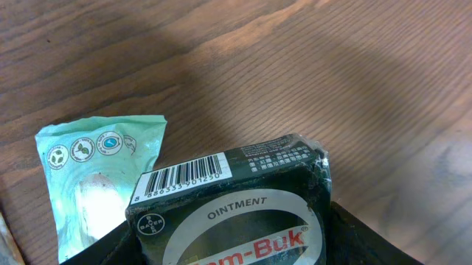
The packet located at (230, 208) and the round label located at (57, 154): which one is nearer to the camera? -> the packet
